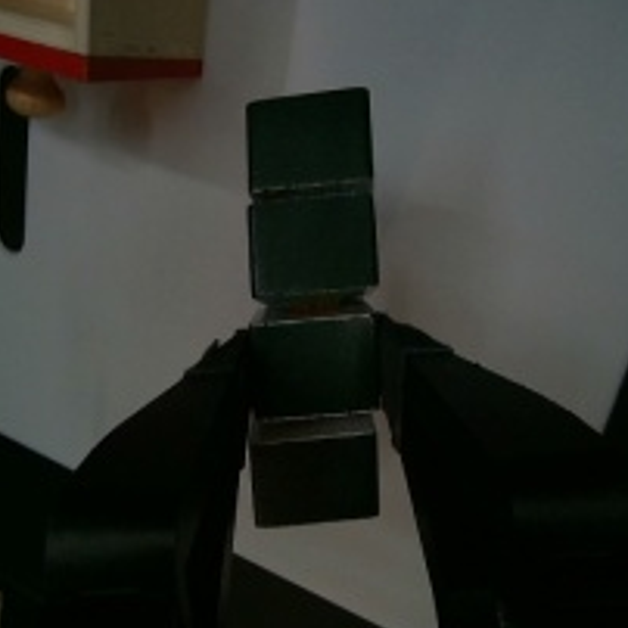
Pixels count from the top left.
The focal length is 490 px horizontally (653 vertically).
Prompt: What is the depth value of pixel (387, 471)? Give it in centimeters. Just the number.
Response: 25.4

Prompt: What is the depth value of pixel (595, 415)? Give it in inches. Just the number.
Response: 9.1

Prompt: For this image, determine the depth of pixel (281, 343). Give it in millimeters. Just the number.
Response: 120

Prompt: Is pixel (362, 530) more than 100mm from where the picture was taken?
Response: yes

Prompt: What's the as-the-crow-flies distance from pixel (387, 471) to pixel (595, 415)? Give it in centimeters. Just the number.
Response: 9.8

